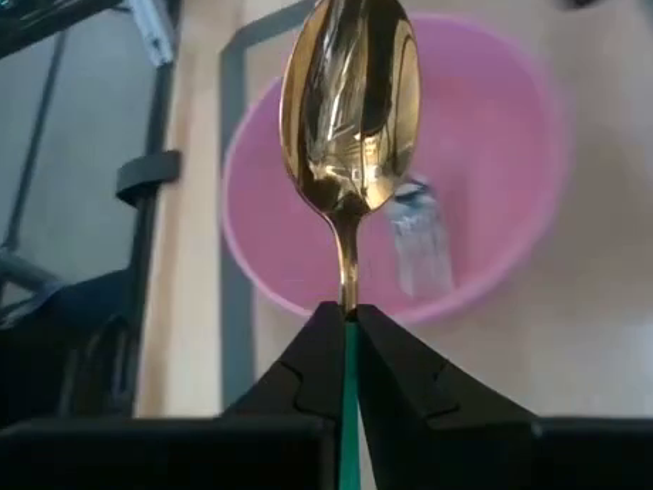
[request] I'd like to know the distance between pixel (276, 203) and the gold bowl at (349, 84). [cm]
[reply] 12.7
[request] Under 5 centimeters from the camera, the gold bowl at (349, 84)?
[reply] No
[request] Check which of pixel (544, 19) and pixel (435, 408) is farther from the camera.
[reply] pixel (544, 19)
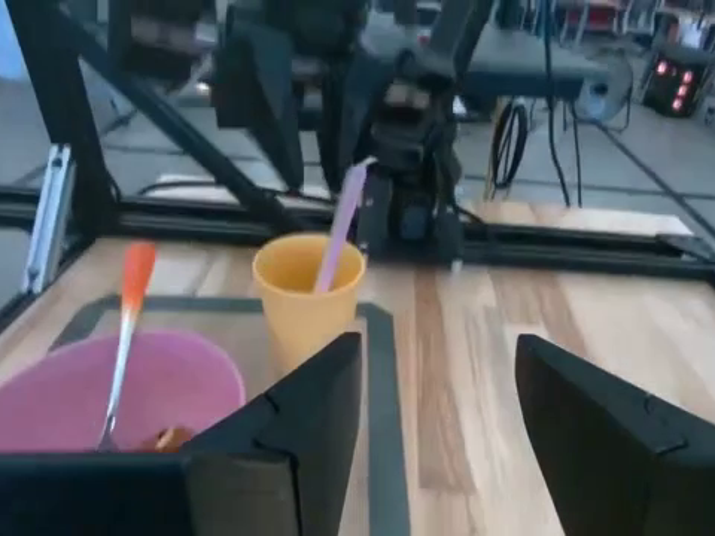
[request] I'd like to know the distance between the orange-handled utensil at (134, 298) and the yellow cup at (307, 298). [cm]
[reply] 12.0
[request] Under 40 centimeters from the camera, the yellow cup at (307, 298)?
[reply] Yes
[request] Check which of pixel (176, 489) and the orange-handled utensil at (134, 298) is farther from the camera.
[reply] orange-handled utensil at (134, 298)
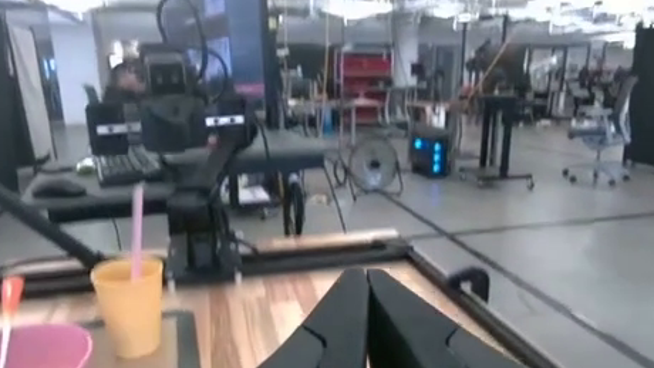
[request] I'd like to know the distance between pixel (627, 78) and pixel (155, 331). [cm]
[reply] 594.2
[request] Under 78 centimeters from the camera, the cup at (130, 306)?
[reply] Yes
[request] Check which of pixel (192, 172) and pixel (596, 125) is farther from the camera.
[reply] pixel (596, 125)
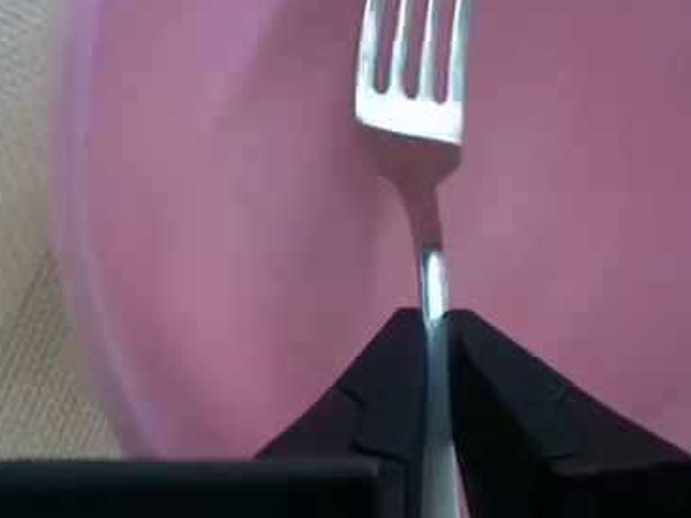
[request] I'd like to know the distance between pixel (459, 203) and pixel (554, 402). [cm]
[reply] 10.4
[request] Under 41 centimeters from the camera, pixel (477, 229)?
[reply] Yes
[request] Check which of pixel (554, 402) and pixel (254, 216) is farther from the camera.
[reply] pixel (254, 216)
